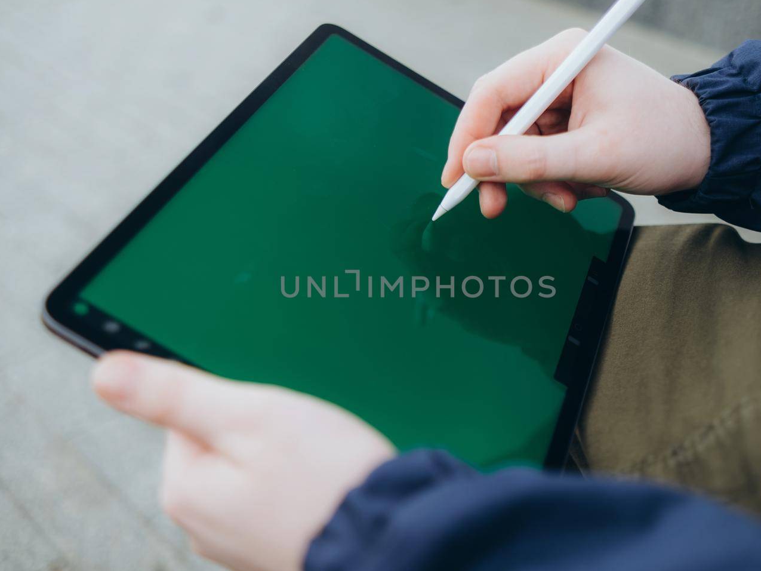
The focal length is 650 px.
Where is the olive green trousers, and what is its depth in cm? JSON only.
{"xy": [705, 376], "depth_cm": 27.1}
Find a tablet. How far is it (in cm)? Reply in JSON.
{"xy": [359, 269], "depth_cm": 28.8}
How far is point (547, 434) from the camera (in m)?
0.276
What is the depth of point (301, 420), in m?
0.205
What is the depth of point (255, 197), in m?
0.286
